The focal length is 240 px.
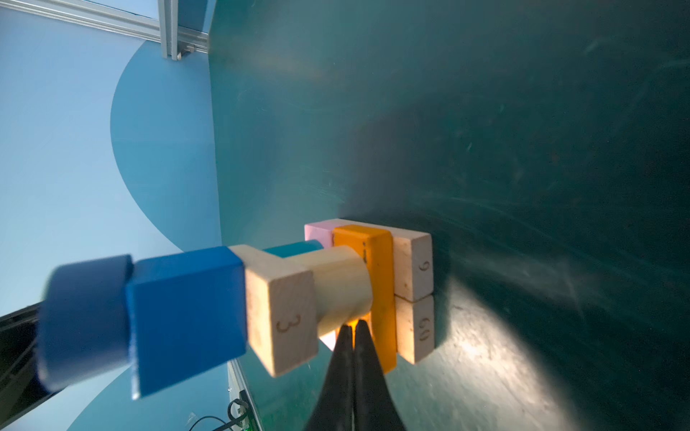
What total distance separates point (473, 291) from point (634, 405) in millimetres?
42

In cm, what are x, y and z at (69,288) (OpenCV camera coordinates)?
(-7.0, 2.1, 6.1)

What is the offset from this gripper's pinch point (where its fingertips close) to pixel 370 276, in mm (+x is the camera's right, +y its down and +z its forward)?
(10, -20, 5)

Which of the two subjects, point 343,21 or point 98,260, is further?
point 343,21

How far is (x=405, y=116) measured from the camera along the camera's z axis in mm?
112

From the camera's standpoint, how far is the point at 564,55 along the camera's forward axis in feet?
0.22

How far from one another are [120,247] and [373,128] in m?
0.68

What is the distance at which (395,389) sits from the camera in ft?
0.43

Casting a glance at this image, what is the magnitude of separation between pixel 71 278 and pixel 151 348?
0.086 ft

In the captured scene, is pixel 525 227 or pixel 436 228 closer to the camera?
pixel 525 227

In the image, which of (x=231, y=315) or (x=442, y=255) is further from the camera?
(x=442, y=255)

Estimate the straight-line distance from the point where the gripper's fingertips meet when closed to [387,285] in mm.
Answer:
25

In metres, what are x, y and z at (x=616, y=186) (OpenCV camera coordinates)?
(0.067, -0.002, 0.060)

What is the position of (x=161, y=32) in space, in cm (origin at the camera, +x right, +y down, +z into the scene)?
(-37.9, -31.2, 48.9)

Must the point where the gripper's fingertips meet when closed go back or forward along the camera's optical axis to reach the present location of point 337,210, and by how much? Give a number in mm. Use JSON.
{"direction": "forward", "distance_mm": 70}

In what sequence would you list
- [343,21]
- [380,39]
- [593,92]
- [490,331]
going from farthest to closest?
[343,21] > [380,39] > [490,331] > [593,92]

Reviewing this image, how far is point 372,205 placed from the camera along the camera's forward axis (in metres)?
0.14

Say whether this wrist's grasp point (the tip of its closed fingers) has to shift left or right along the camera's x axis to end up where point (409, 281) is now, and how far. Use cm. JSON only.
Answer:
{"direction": "right", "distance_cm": 2.6}

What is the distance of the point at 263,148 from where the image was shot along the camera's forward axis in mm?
284

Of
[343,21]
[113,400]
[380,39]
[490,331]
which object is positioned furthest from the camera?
[113,400]

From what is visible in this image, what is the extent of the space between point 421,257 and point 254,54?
302mm

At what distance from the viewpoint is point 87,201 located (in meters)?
0.51

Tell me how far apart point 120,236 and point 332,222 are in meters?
0.64

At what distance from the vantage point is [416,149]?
10.8cm

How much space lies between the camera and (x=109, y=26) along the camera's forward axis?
0.50 m

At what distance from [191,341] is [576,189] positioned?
0.12 metres

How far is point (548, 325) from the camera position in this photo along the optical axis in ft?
0.24
